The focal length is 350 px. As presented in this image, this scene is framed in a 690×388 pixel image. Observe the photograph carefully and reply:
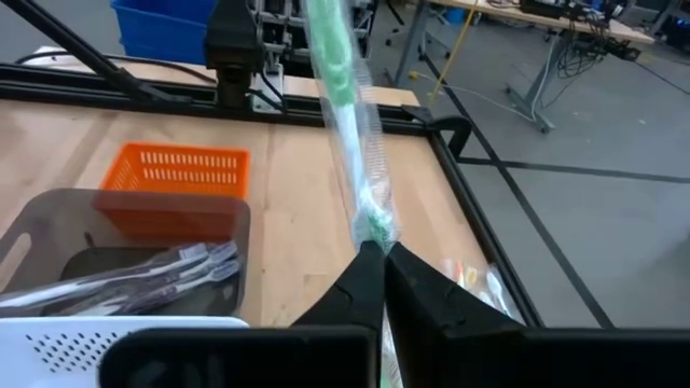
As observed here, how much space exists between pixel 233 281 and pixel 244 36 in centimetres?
34.8

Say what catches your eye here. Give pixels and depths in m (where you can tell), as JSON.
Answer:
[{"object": "clear wrapper", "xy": [347, 119]}, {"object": "grey tray", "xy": [173, 221], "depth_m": 0.378}]

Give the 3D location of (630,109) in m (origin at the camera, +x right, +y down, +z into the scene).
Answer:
(2.780, -0.845, 3.386)

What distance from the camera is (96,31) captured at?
2.260 metres

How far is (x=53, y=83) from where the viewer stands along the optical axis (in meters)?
0.556

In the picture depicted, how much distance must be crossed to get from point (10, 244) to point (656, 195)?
3.089 m

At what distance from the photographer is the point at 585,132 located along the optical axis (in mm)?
2817

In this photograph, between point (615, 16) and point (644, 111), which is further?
point (644, 111)

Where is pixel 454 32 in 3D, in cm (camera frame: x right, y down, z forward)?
(120.4, -182.3, 388.8)

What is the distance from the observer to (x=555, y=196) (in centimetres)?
207.3

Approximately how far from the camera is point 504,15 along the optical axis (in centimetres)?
200.5

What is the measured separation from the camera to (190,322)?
0.261 m

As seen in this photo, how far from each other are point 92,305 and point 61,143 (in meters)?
0.306

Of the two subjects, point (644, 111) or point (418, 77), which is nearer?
point (418, 77)

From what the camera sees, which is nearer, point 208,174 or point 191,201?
point 191,201

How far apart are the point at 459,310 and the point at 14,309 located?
1.076ft

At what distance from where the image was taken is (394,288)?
0.284 feet

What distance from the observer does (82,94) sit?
1.781ft
